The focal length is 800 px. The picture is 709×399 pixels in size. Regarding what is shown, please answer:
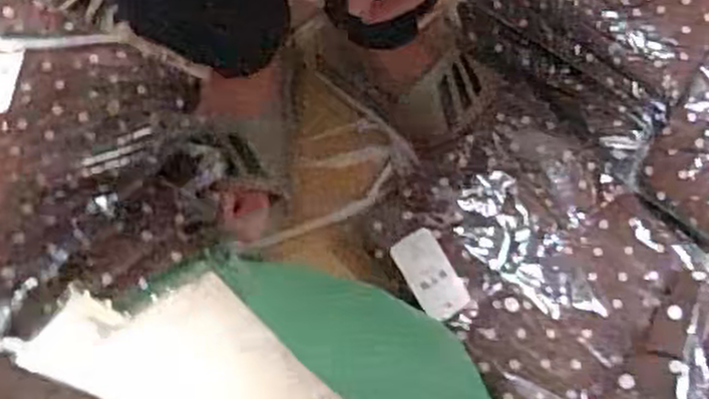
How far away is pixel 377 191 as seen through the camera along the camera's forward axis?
82.9 cm

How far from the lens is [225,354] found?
0.587 metres

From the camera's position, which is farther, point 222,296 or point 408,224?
point 408,224

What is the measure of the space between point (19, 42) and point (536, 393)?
0.580 metres

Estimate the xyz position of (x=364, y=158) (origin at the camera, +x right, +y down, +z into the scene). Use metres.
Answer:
(0.014, -0.045, 0.862)

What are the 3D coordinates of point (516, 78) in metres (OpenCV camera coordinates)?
(0.172, -0.127, 0.817)

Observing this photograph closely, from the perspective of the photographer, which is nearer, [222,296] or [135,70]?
[222,296]

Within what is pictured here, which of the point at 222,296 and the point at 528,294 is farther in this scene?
the point at 528,294

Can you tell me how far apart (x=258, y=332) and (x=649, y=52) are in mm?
463

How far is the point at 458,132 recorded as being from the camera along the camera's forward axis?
79.8 centimetres

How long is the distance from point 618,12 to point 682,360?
354 mm

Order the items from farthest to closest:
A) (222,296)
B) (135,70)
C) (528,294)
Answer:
(135,70) → (528,294) → (222,296)

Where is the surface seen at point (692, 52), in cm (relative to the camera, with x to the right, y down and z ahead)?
(33.7, -14.5, 74.3)

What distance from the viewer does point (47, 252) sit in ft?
2.228

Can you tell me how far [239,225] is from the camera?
82.3cm

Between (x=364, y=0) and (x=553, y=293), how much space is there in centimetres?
34.8

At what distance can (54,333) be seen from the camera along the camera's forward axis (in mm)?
633

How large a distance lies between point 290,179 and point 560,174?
0.920 ft

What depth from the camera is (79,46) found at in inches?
33.16

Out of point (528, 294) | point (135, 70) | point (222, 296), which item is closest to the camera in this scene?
point (222, 296)

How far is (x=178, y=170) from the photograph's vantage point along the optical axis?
778 millimetres

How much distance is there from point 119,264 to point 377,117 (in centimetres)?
29.6

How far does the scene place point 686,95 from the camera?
73.2cm
